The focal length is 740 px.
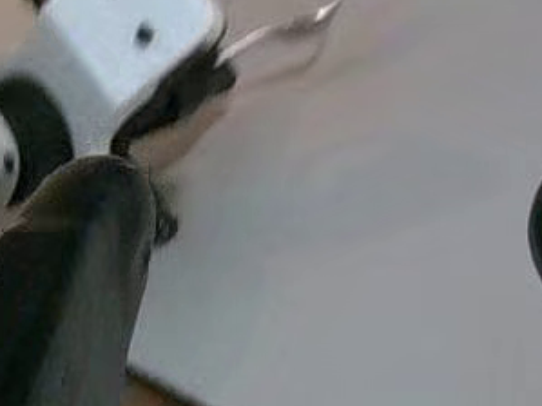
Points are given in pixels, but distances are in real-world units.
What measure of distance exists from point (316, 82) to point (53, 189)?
0.286 metres

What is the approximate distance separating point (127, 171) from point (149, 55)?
0.156m

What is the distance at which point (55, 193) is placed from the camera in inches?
3.37

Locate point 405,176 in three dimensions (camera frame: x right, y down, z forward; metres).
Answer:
(0.053, -0.011, 0.289)

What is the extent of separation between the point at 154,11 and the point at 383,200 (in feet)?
0.366

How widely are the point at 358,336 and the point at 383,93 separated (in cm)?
13.6

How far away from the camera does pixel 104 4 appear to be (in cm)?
24.1

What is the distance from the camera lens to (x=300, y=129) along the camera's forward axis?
1.104 feet

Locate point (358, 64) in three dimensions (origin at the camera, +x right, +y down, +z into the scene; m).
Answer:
(0.044, -0.070, 0.363)

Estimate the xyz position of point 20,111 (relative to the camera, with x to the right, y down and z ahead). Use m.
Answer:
(-0.086, -0.032, 0.253)

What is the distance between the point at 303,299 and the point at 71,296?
0.192 m

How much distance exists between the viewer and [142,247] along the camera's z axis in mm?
101

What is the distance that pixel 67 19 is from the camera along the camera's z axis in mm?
243

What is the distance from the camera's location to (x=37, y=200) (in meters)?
0.087

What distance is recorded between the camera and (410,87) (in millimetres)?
335

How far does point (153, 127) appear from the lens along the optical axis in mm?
276

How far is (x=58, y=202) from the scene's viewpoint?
83 millimetres

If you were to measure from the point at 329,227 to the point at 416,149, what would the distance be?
0.052m
